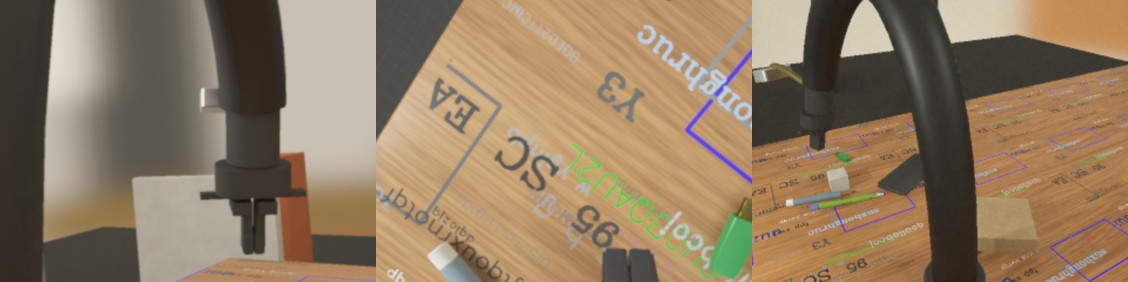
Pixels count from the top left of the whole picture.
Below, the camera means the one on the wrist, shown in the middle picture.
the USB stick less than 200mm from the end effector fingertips yes
